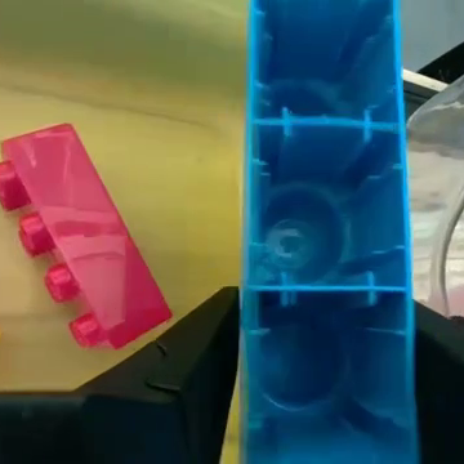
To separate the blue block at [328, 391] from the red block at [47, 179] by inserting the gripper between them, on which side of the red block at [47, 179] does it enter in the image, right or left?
right
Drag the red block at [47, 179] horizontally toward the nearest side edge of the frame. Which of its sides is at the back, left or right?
right
